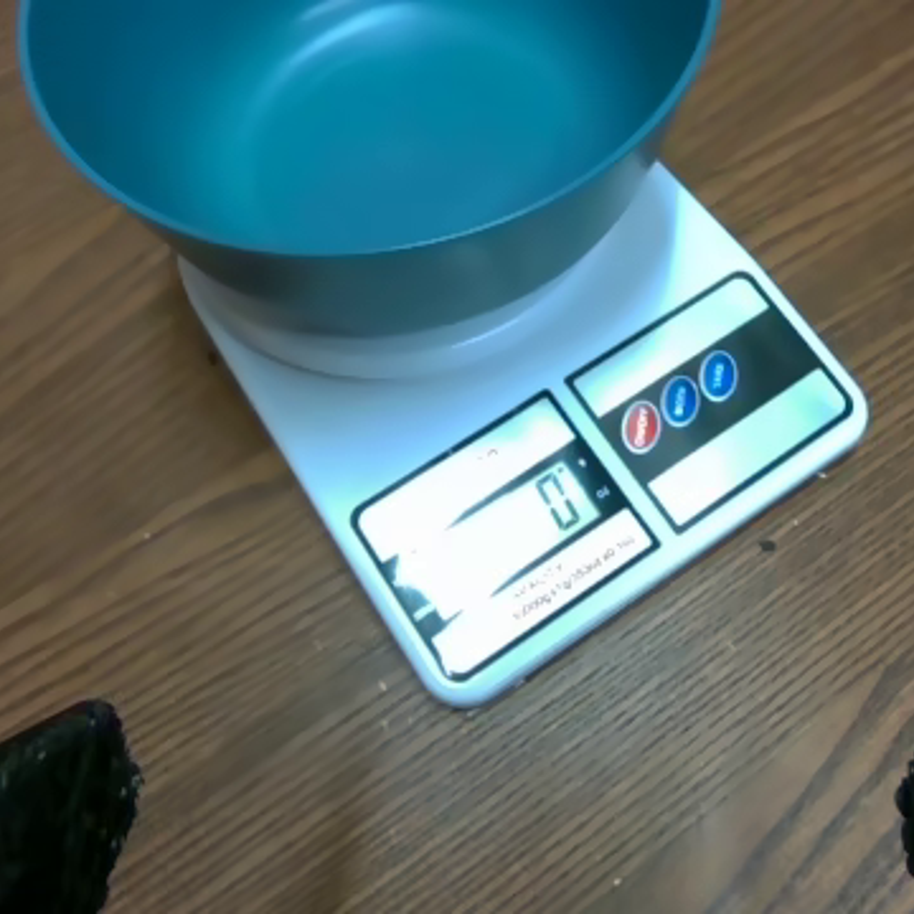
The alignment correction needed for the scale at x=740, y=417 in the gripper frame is 60 millimeters right and 23 millimeters down.
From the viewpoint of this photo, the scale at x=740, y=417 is 241 millimeters away.
